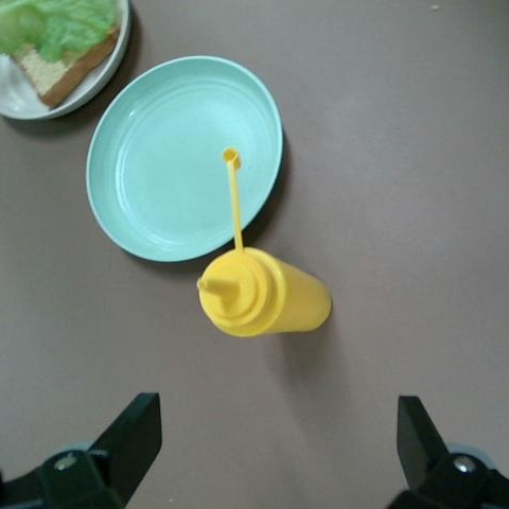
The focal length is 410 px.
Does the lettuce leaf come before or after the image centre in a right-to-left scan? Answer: after
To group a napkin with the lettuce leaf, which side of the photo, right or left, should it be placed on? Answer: left
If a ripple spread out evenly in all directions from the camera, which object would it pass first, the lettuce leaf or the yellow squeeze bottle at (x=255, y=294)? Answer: the yellow squeeze bottle
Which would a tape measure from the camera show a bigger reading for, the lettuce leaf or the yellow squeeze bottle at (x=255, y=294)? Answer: the lettuce leaf
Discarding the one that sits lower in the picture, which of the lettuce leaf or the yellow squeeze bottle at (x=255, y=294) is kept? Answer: the lettuce leaf
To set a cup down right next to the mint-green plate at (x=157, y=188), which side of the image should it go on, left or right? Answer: left
